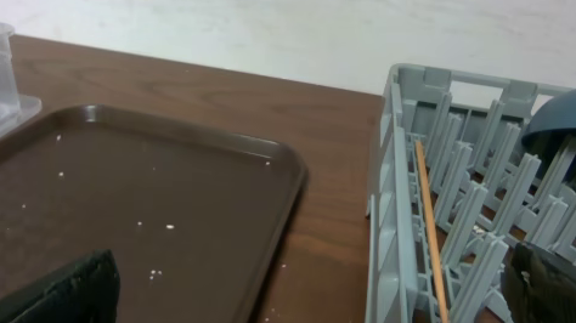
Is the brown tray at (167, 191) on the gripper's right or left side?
Looks like left.
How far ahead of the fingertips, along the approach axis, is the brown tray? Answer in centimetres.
The brown tray is 24.1cm ahead.
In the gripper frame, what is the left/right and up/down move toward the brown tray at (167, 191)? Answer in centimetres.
Go 13.1cm left and 13.0cm down.
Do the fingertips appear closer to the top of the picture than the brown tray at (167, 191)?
No.
